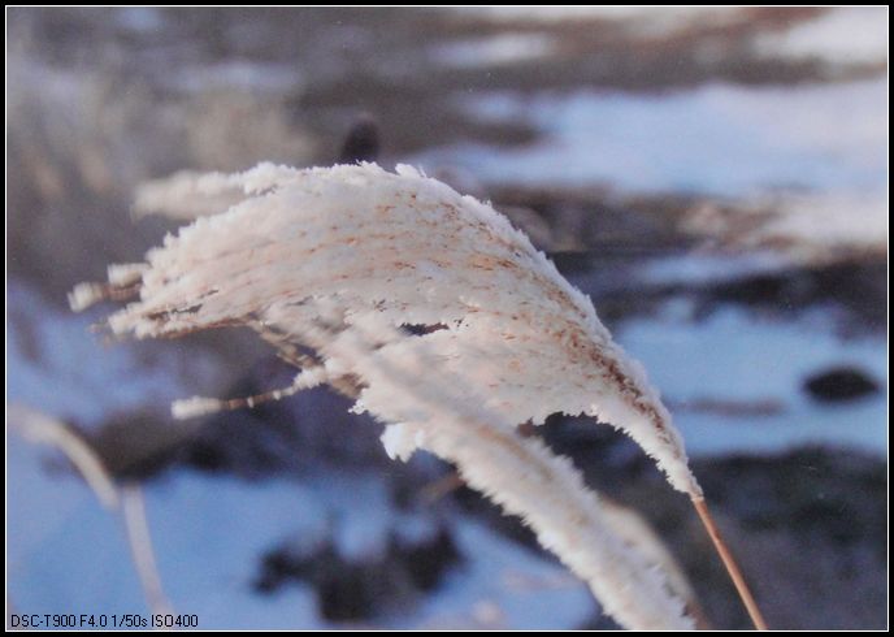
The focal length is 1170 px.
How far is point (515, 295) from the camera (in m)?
0.366
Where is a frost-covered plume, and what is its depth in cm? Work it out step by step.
Location: (416, 341)
Edges: (156, 185), (712, 533)
Size in the image = sqrt((712 - 156)**2 + (533 - 185)**2) = 656 px
Real size ~ 20.4 cm
Distance from the camera = focal length * real size / size in the image = 1170 * 20.4 / 656 = 36.4 cm
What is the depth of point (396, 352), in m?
0.369
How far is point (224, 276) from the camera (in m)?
0.361
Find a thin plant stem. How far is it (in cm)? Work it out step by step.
Location: (729, 564)
Edges: (694, 498), (763, 629)
Size in the image = sqrt((763 - 694)**2 + (629 - 498)**2) = 148 px
Real size ~ 4.9 cm
Distance from the camera = focal length * real size / size in the image = 1170 * 4.9 / 148 = 38.7 cm
